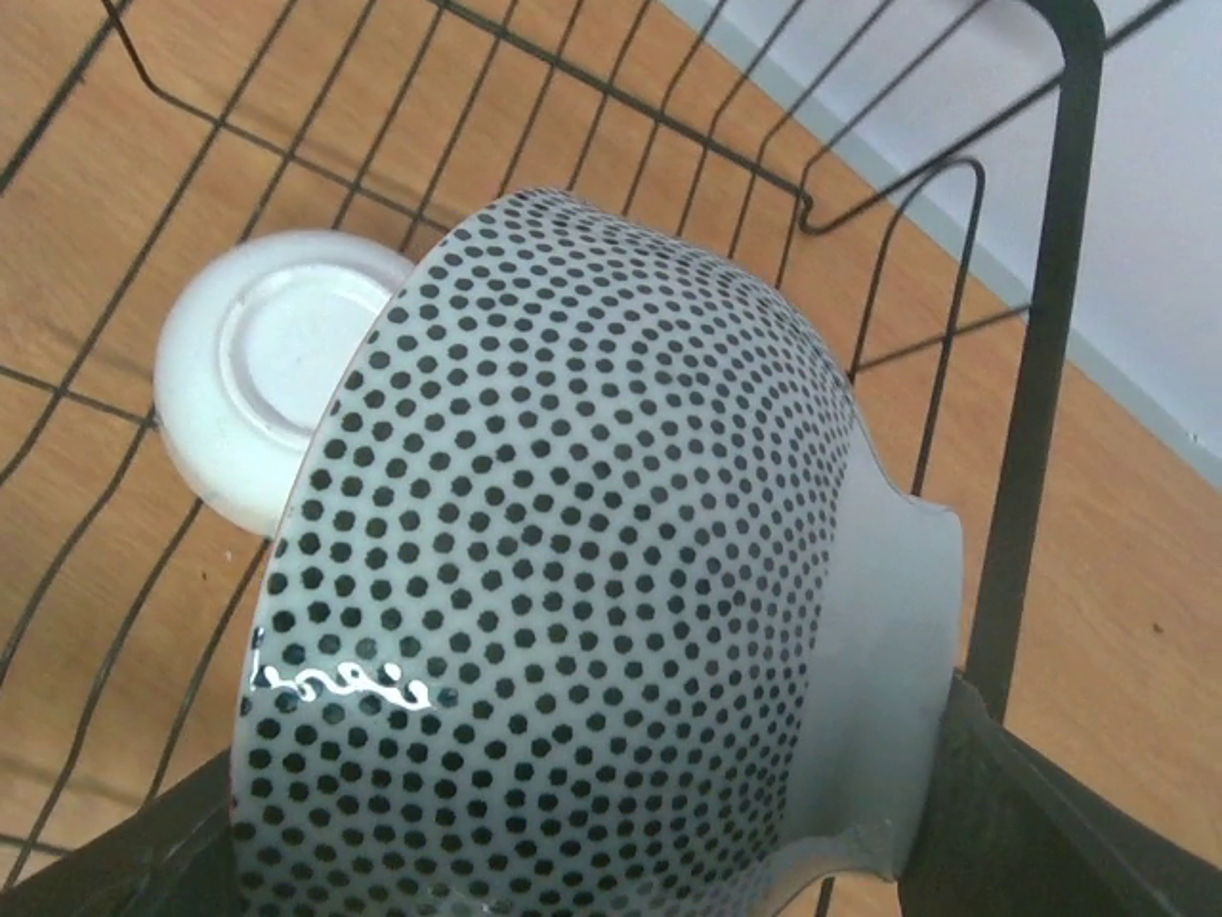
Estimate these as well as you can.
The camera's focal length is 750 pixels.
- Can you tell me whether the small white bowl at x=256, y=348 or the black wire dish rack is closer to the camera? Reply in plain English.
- Looks like the small white bowl.
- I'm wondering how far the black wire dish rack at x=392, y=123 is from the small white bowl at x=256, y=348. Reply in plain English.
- Approximately 15.0 cm.
